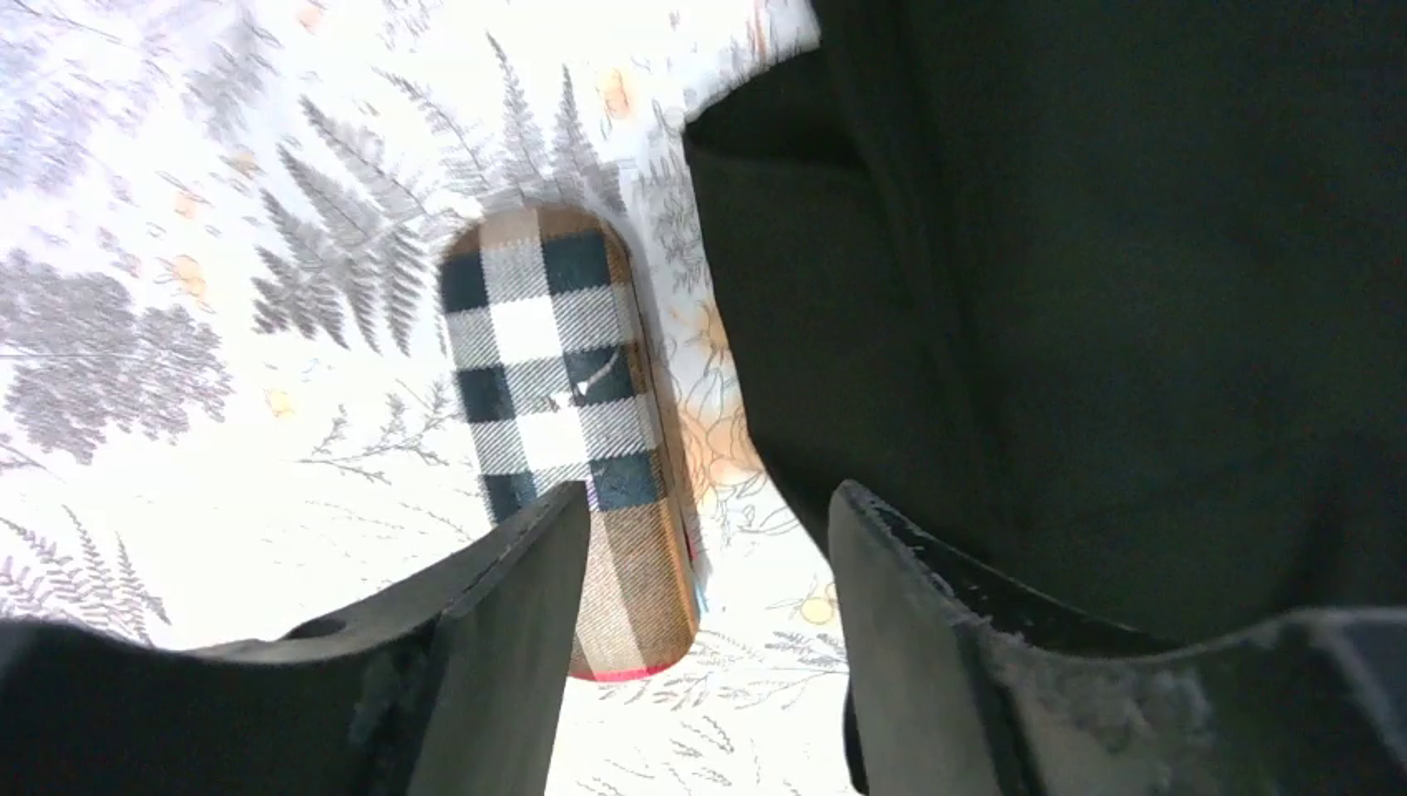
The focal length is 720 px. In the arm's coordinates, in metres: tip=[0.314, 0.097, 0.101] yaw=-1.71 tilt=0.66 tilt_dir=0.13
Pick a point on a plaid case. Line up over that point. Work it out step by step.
Plaid case: at (535, 281)
Where the gripper would land: (766, 399)
Gap right in the image ≈ -0.063 m
Gap up in the image ≈ 0.040 m
Image right, in the arm's axes = (cos(yaw), sin(yaw)) = (cos(-1.71), sin(-1.71)) = (-0.139, -0.990)
Image up, in the arm's axes = (-sin(yaw), cos(yaw)) = (0.990, -0.139)
Move = gap right · image right + gap up · image up = -0.063 · (-0.139, -0.990) + 0.040 · (0.990, -0.139) = (0.048, 0.057) m
Goal = tip + move = (0.314, 0.097) + (0.048, 0.057) = (0.362, 0.154) m
Distance to move = √(0.048² + 0.057²) = 0.075 m
Lined up to begin with (within 0.02 m)? 0.075 ≥ 0.02, so no
